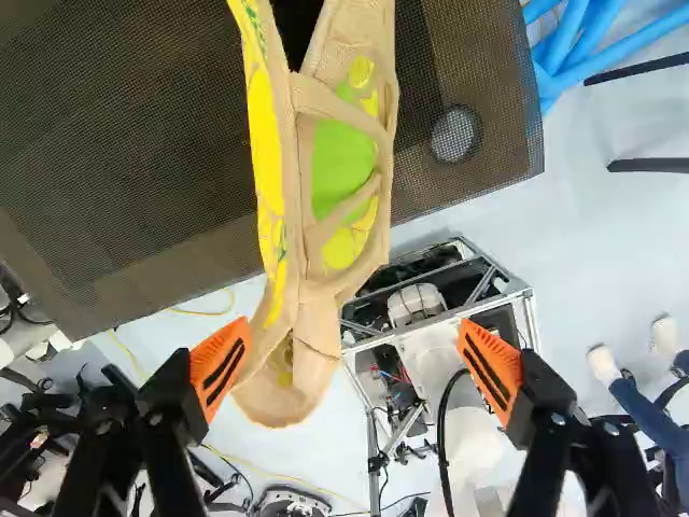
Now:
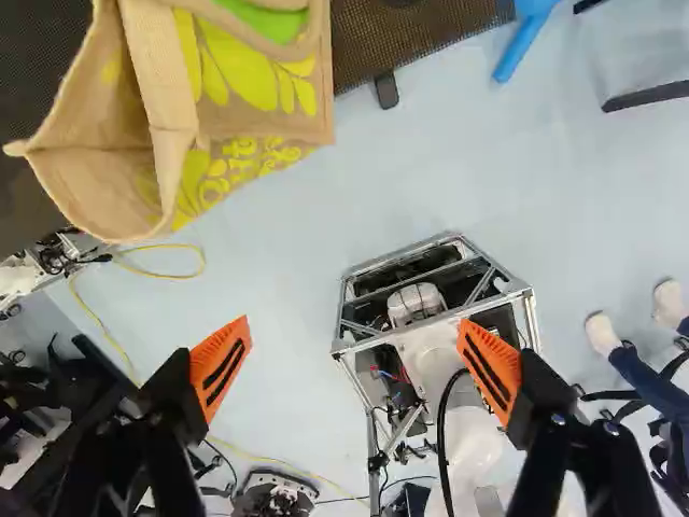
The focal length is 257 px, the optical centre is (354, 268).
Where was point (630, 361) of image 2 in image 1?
[628, 391]
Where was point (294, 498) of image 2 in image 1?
[309, 513]
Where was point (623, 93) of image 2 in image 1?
[627, 158]
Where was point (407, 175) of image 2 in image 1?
[425, 226]
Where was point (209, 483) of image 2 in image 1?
[227, 499]
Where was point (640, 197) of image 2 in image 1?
[639, 245]
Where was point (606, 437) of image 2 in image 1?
on the gripper
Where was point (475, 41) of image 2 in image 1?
hidden
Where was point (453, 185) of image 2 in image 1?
[468, 235]
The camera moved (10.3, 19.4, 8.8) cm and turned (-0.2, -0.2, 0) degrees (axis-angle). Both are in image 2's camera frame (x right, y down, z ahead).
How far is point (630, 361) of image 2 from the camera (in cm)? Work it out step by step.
Same point in image 1: (628, 391)
Lens distortion: too large to triangulate
Depth by eye ≈ 117.9 cm
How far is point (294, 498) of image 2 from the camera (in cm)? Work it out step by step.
Same point in image 1: (309, 513)
Lens distortion: small
With the camera's turn undone = (309, 513) rotated by (0.2, 0.2, 0) degrees = (310, 511)
Disparity in x = 310 − 294 = 16 px
Pixels from centre = 310 − 354 = -44 px
Depth = (focal length × move right − pixels from centre × move ahead) / disparity = (257 × 10.3 − (-44) × 8.8) / 16 = (2647.1 − (-387.2)) / 16 = 3034.3 / 16 = 189.6 cm
